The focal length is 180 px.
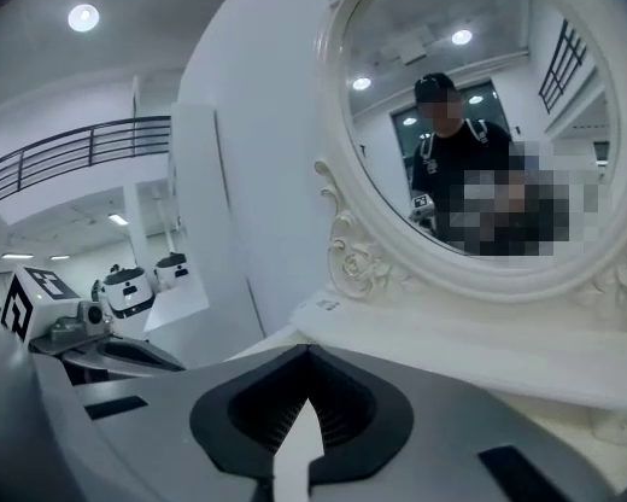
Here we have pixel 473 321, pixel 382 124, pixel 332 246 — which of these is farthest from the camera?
pixel 332 246

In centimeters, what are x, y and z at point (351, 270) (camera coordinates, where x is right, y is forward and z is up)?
(7.8, 36.7, -4.1)

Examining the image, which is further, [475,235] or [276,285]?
[276,285]

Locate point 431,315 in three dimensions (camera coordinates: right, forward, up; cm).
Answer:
(20.1, 27.0, -11.0)

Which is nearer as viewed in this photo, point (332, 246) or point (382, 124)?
point (382, 124)

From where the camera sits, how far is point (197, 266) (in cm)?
84.4

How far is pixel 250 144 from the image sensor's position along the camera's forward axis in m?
0.639

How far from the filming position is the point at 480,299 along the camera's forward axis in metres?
0.207

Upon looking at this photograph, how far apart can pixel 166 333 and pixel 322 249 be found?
89.6 centimetres

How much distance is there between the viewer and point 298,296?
632mm

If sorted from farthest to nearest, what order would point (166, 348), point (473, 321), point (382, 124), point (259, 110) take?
point (166, 348) > point (259, 110) > point (382, 124) > point (473, 321)

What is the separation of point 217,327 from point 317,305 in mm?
768

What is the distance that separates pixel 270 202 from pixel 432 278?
539 mm

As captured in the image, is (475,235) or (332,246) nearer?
(475,235)

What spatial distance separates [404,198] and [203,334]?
1070mm

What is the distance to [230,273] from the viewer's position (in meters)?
0.949

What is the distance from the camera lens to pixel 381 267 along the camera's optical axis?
33.2 centimetres

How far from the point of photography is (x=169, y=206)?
2.936 m

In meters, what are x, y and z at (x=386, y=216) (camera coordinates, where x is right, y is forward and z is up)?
(0.122, 0.292, 0.058)

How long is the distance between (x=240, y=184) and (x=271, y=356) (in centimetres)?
84.3

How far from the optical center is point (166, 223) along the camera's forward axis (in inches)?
116.24

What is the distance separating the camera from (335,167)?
339 mm

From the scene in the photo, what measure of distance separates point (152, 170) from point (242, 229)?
9.267ft
